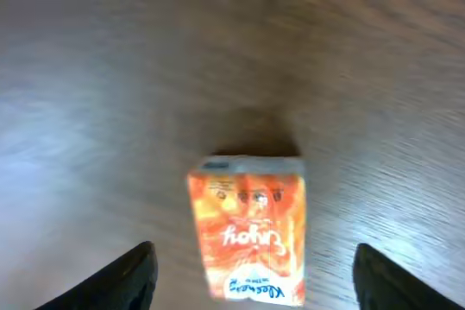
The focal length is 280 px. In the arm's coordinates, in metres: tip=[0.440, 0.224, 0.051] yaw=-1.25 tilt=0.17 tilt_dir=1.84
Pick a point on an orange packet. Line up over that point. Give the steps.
Orange packet: pixel (248, 192)
Where the gripper would land: (262, 216)
Offset right in the image ≈ -0.006 m
Offset up in the image ≈ 0.009 m
Image right, in the arm's axes = (cos(yaw), sin(yaw)) = (cos(-1.25), sin(-1.25)) = (0.315, -0.949)
Image up, in the arm's axes = (-sin(yaw), cos(yaw)) = (0.949, 0.315)
Move = offset right * image right + offset up * image up = -0.006 * (0.315, -0.949) + 0.009 * (0.949, 0.315) = (0.007, 0.009) m
Goal = tip + move = (0.440, 0.224) + (0.007, 0.009) = (0.447, 0.233) m
Length of the move = sqrt(0.007^2 + 0.009^2) = 0.011 m
Lined up before the move (within 0.02 m)? 0.011 < 0.02, so yes
